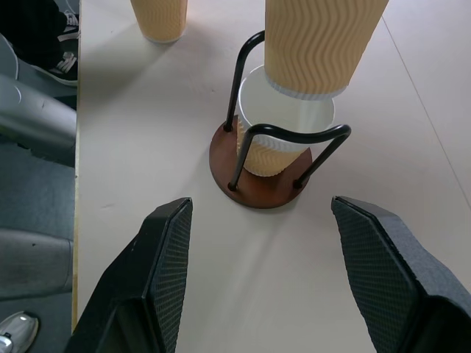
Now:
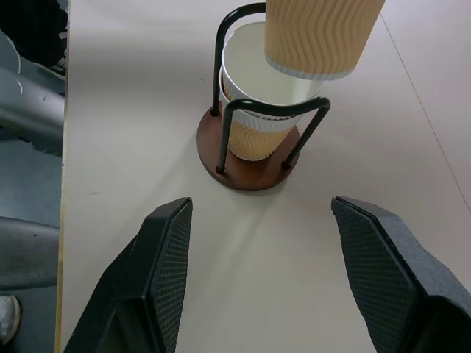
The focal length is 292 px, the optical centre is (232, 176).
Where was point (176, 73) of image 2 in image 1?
[189, 87]
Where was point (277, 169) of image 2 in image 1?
[289, 187]
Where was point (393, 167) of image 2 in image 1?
[400, 186]
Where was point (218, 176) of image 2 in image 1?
[231, 193]
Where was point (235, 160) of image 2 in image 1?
[247, 176]
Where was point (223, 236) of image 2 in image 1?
[235, 253]
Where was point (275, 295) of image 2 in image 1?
[287, 313]
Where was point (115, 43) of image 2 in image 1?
[128, 55]
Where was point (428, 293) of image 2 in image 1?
on the gripper
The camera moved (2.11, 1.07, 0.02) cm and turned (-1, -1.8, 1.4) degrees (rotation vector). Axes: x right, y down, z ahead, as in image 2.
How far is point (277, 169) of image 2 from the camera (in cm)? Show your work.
Same point in image 1: (289, 187)
Lens distortion: small
With the camera's turn undone = (289, 187) rotated by (1, 1.8, -1.4) degrees = (299, 180)
Disparity in x = 299 - 277 = 22 px
Pixels from centre = 299 - 232 = 67 px
Depth = (focal length × move right - pixels from centre × move ahead) / disparity = (292 × 2.11 - 67 × 0.02) / 22 = (616.12 - 1.34) / 22 = 614.78 / 22 = 27.9 cm
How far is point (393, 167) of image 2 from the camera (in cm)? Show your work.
Same point in image 1: (400, 186)
Lens distortion: small
With the camera's turn undone = (400, 186) rotated by (1, 1.8, -1.4) degrees = (413, 177)
Disparity in x = 413 - 393 = 20 px
Pixels from centre = 413 - 232 = 181 px
Depth = (focal length × move right - pixels from centre × move ahead) / disparity = (292 × 2.11 - 181 × 0.02) / 20 = (616.12 - 3.62) / 20 = 612.5 / 20 = 30.6 cm
